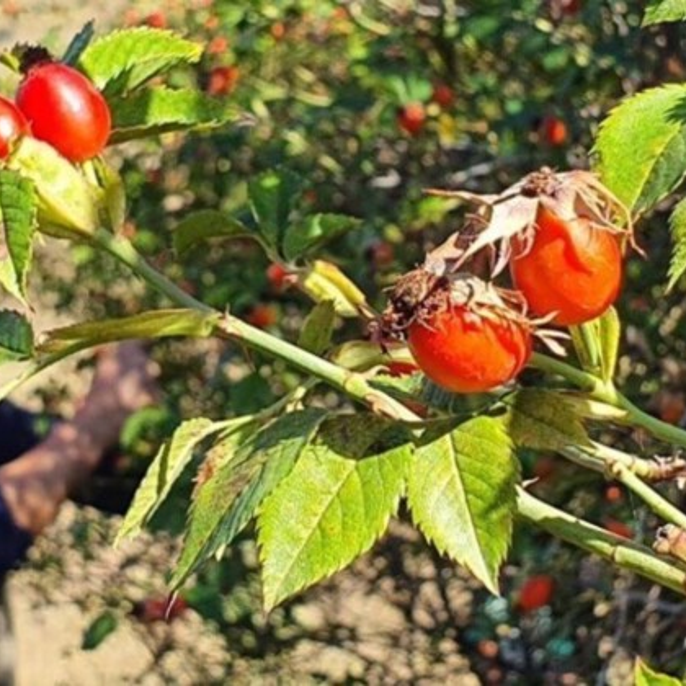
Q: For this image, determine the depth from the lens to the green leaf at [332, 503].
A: about 339 millimetres
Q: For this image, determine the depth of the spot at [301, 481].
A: about 340 millimetres
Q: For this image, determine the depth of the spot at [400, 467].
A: about 341 millimetres
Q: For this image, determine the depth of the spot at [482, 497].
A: about 335 millimetres
